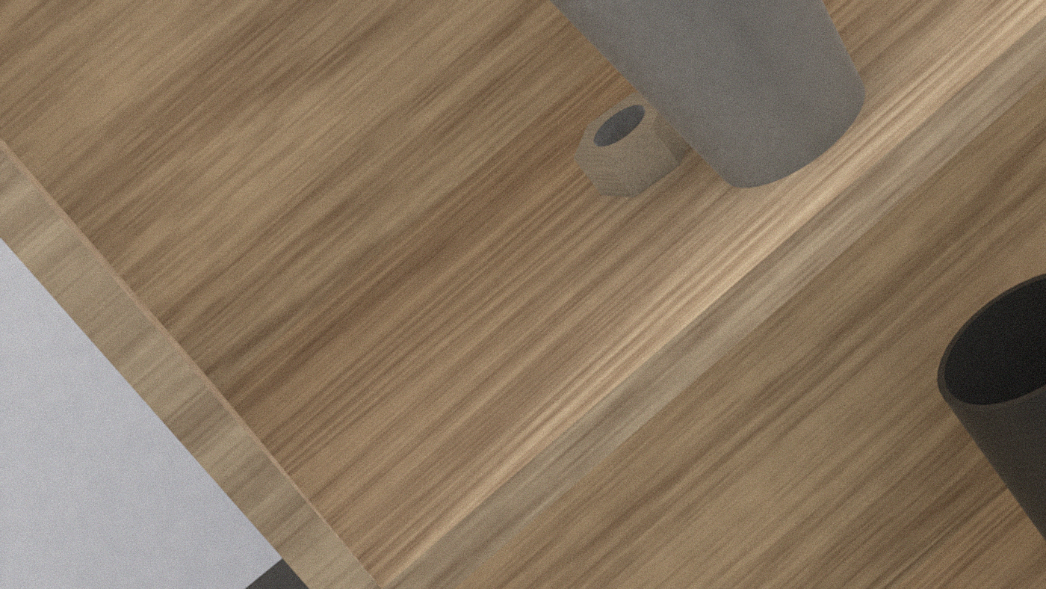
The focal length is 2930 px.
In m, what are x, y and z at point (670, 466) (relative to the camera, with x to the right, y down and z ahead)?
(0.056, 0.065, 1.109)

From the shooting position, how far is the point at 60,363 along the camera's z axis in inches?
124.48

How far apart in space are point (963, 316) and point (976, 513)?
0.272ft

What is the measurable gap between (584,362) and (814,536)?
27.5 cm

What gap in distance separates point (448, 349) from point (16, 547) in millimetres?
2237

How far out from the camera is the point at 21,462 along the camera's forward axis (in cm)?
312.5

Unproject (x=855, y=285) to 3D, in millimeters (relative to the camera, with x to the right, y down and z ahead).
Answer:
(127, -3, 1115)

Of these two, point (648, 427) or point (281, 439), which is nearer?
point (281, 439)

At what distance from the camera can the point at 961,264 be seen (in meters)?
1.128

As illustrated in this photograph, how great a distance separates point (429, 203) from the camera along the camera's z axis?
104.6cm

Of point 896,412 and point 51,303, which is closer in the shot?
point 896,412

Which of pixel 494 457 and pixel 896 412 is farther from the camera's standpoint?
pixel 896 412

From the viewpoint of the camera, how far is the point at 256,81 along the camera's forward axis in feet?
3.320

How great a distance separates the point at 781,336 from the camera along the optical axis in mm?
1110

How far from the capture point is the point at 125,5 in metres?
0.989

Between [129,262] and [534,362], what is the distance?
177mm

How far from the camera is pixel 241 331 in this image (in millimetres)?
1035

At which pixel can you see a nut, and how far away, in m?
(629,148), 0.949 m
